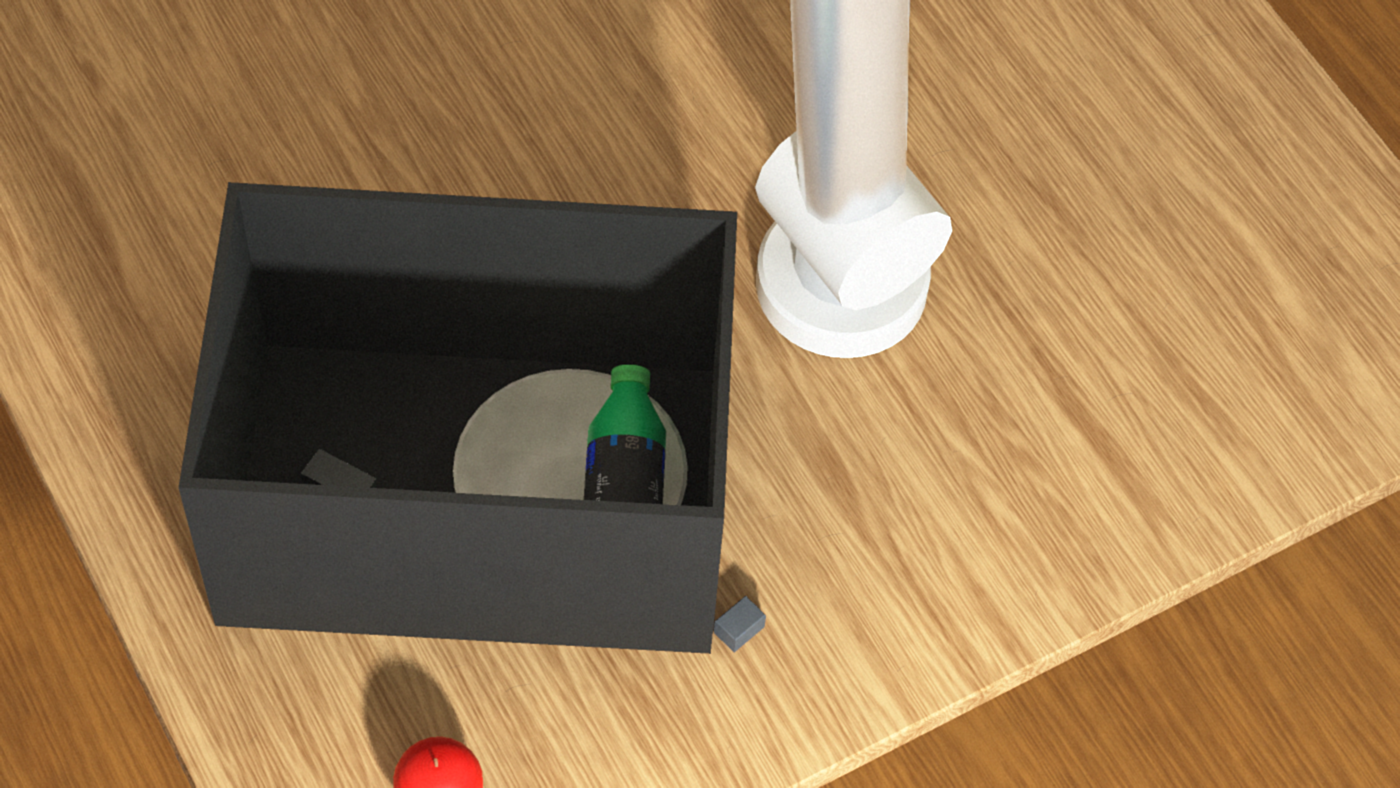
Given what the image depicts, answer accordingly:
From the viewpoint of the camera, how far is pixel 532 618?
2.011 m

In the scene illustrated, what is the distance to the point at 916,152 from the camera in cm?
230.2

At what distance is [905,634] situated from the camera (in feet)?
6.778

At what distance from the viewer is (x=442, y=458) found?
2.126m

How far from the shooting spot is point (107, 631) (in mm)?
2735

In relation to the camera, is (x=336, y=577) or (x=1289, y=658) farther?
(x=1289, y=658)

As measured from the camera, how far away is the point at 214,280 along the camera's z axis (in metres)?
1.946

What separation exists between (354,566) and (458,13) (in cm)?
61.9

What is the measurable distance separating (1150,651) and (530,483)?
2.990ft

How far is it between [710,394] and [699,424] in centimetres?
3.0

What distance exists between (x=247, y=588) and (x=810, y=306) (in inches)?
20.20

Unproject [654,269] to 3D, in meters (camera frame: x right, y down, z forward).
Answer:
(-0.035, -0.096, 2.052)

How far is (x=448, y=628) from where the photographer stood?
2032mm

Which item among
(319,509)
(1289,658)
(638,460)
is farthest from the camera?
(1289,658)

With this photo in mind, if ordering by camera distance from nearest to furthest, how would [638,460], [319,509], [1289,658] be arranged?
[319,509] < [638,460] < [1289,658]

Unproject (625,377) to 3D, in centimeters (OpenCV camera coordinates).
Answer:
(-5.7, -1.3, 204.1)

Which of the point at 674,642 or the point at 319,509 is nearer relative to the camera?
the point at 319,509

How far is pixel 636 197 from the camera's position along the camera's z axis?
2.266 metres

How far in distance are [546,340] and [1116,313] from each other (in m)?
0.477

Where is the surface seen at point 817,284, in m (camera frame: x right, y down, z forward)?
(0.095, -0.089, 2.164)

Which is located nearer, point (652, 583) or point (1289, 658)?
point (652, 583)

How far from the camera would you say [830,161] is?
1.997m

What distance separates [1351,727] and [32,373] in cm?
138.4
